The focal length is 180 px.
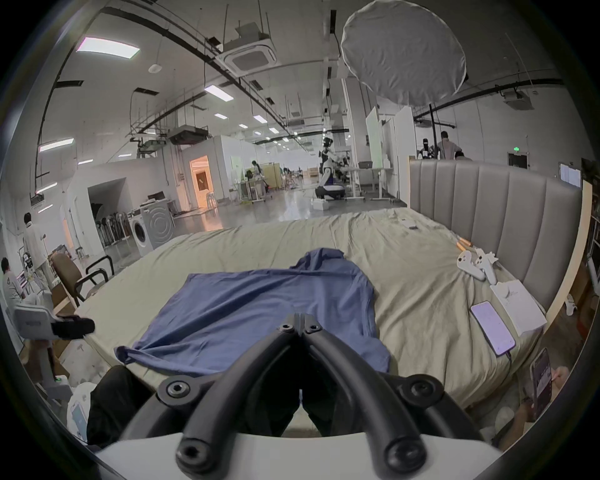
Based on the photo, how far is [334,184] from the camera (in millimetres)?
4195

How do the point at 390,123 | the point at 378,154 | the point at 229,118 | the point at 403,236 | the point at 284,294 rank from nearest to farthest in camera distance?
the point at 284,294 < the point at 403,236 < the point at 390,123 < the point at 378,154 < the point at 229,118

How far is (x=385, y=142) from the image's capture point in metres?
3.454

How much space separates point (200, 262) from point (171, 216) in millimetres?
2499

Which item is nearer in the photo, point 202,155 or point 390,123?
point 390,123

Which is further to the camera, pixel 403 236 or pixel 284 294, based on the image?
pixel 403 236

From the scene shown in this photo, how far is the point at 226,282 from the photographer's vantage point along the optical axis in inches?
22.56

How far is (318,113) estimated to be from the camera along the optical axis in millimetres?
6707

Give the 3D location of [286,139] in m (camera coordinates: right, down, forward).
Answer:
(-0.612, -4.438, 7.005)

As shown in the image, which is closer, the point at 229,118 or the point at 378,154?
the point at 378,154

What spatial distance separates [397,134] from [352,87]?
3683 mm

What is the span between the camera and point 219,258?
77.9 centimetres

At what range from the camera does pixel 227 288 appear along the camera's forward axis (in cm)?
53.5

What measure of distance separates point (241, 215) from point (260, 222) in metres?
1.223

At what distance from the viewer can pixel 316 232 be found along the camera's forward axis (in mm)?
920

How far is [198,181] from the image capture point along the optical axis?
22.298ft

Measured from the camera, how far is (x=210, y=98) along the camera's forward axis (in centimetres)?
493.9

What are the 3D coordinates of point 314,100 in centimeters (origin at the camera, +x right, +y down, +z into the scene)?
(63.8, -638.9, 648.5)

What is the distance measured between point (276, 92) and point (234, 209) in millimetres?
5864

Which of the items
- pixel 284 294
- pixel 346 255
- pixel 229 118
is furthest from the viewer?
pixel 229 118

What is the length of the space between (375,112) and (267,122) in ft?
17.879

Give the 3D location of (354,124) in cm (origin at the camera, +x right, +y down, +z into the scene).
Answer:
(182.8, -388.8, 494.9)

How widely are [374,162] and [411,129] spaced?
5.497ft
